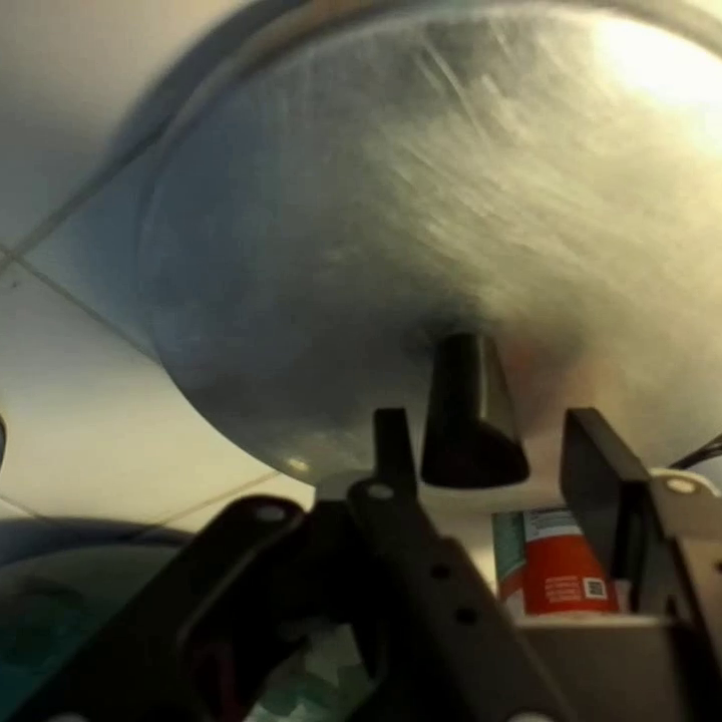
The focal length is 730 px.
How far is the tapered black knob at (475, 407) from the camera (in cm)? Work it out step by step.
True span ≈ 3.3 cm
Edge pixels: (475, 334), (475, 489)
Apparent span = 489 − 334 = 155 px
Depth = focal length × true span / apparent span = 730 × 3.3 / 155 = 15.5 cm
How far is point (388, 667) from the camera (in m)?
0.098
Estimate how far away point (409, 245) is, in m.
0.145
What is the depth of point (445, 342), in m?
0.162
